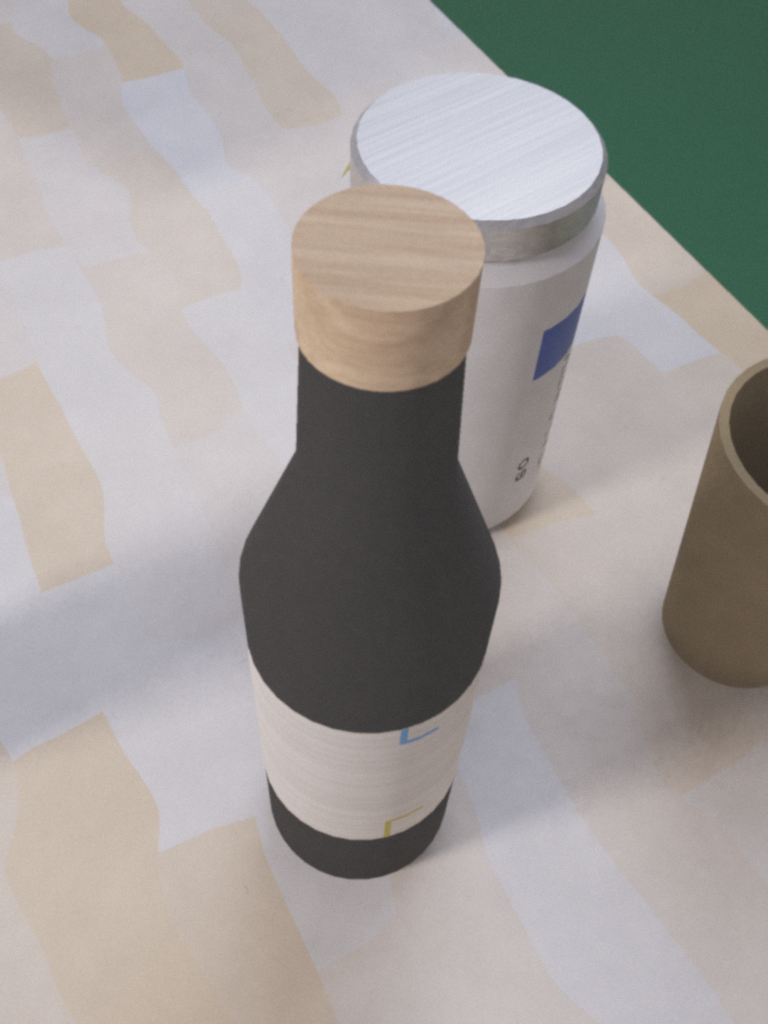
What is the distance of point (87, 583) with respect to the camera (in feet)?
1.270

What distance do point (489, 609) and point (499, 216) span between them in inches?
4.74

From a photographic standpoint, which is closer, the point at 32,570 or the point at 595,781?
the point at 595,781

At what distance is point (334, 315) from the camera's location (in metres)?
0.152

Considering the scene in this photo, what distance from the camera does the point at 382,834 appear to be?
0.293m

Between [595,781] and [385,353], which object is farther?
[595,781]

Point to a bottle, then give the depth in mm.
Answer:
(372, 537), 192 mm

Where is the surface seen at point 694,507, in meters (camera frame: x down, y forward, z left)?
(-0.001, 0.334, -0.102)

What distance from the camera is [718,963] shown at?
316 mm

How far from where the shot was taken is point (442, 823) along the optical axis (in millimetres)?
339

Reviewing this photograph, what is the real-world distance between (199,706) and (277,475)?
0.348ft

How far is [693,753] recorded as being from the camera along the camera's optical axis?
35.7 centimetres

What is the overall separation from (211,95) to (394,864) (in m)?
0.445

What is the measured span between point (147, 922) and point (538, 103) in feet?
0.927

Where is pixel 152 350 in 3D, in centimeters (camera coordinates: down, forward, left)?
(-7.3, 46.0, 10.5)

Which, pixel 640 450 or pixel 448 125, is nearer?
pixel 448 125

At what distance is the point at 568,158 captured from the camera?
30.1 cm

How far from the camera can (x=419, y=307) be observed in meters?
0.149
